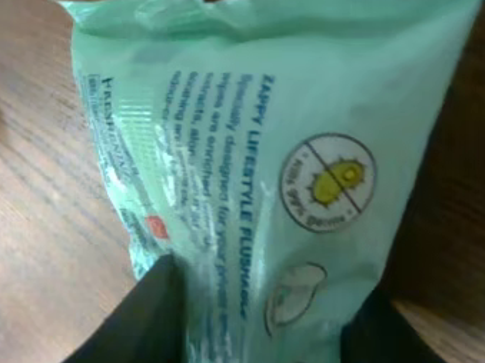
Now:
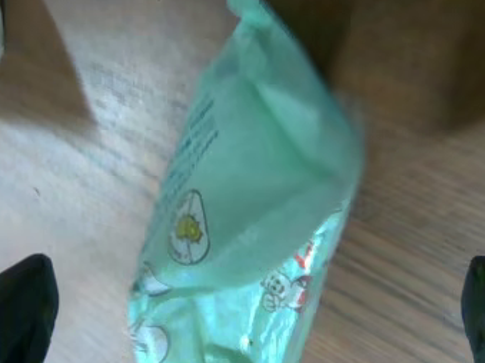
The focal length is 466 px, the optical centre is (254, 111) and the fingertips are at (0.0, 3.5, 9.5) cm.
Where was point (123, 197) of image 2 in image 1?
[29, 201]
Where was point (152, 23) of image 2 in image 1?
[49, 21]
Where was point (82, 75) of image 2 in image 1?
out of view
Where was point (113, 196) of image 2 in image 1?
[22, 199]
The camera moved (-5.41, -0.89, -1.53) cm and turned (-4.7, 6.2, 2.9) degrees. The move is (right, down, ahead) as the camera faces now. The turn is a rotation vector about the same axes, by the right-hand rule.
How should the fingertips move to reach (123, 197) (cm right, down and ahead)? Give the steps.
In image 1: (29, 201)
Lens distortion: small
Corrected for the turn = (29, 201) rotated by (4.7, -6.2, -2.9) degrees = (-29, 179)
Parallax in x = -29 − 123 = -152 px
Pixels from centre = -29 − 254 = -283 px
Depth = (focal length × move right − pixels from centre × move ahead) ÷ parallax = (466 × (-5.41) − (-283) × (-1.53)) ÷ (-152) = (-2521.06 − 432.99) ÷ (-152) = -2954.05 ÷ (-152) = 19.4 cm
Right of the camera = (x − centre x) × depth ÷ focal length = (123 − 254) × 19.4 ÷ 466 = -5.5 cm
Down from the camera = (y − centre y) × depth ÷ focal length = (197 − 111) × 19.4 ÷ 466 = 3.6 cm
Offset = (right, down, depth) − fingertips = (-5.5, 3.6, 19.4) − (0.0, 3.5, 9.5) = (-5.5, 0.1, 9.9) cm
Between the fingers? no
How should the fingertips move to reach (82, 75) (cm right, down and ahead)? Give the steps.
In image 1: out of view, so can't triangulate
Estimated depth ≈ 18.1 cm
Right of the camera = (x − centre x) × depth ÷ focal length = (82 − 254) × 18.1 ÷ 466 = -6.7 cm
Down from the camera = (y − centre y) × depth ÷ focal length = (75 − 111) × 18.1 ÷ 466 = -1.4 cm
Offset = (right, down, depth) − fingertips = (-6.7, -1.4, 18.1) − (0.0, 3.5, 9.5) = (-6.7, -4.9, 8.6) cm
Between the fingers? no
